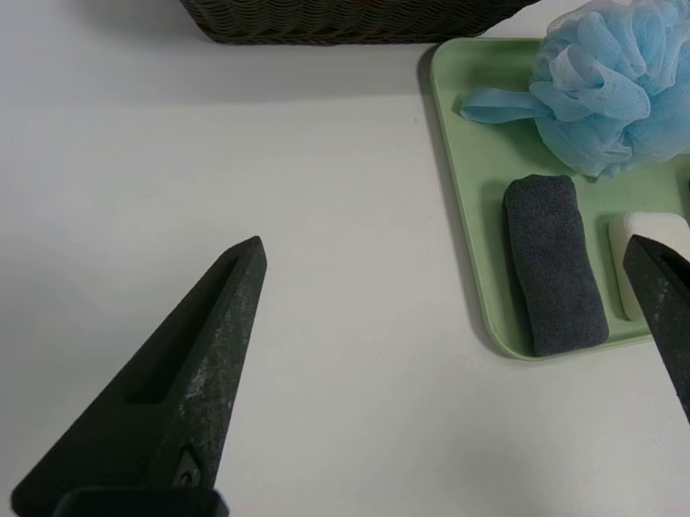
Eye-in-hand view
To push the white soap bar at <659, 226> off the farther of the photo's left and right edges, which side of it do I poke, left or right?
Right
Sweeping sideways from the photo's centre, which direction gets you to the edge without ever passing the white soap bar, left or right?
Left
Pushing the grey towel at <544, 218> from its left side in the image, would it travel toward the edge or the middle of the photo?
The edge
